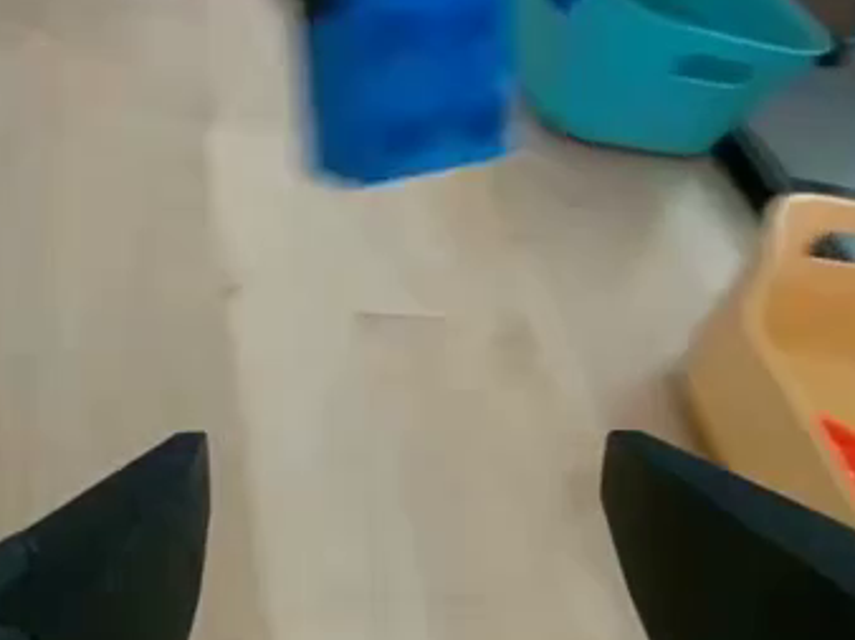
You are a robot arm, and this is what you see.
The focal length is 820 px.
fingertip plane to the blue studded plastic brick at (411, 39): 5 centimetres
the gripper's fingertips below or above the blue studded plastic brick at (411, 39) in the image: below
